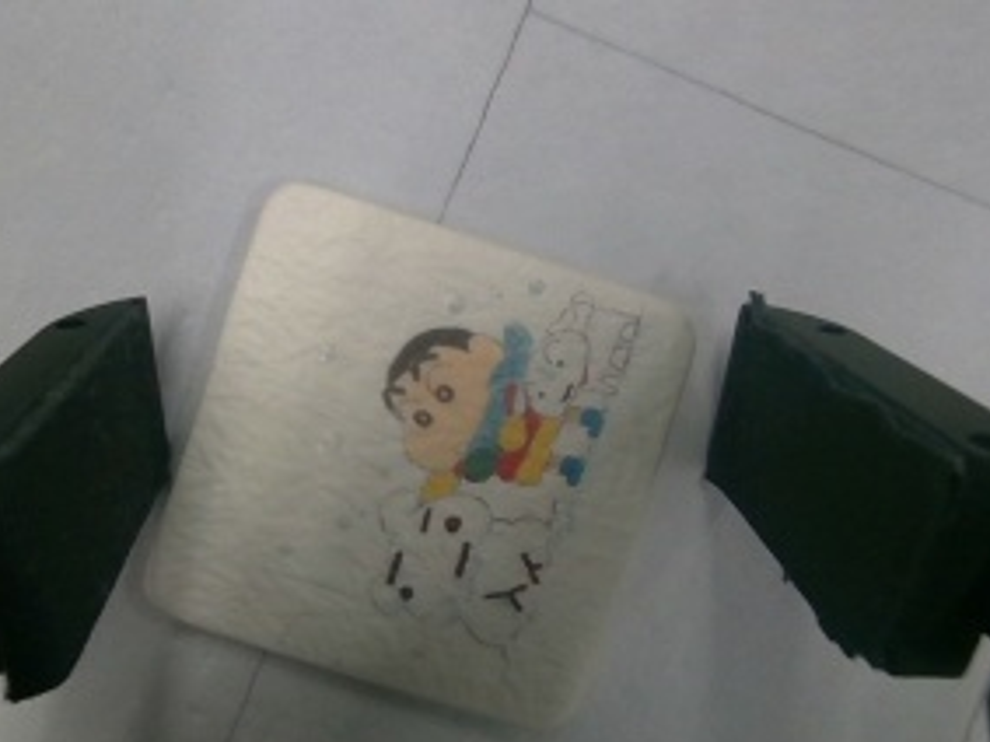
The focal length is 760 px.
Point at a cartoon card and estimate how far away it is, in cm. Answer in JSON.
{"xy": [400, 533], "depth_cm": 9.5}
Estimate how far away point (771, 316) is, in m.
0.084
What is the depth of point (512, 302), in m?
0.094
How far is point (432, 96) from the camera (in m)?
0.099
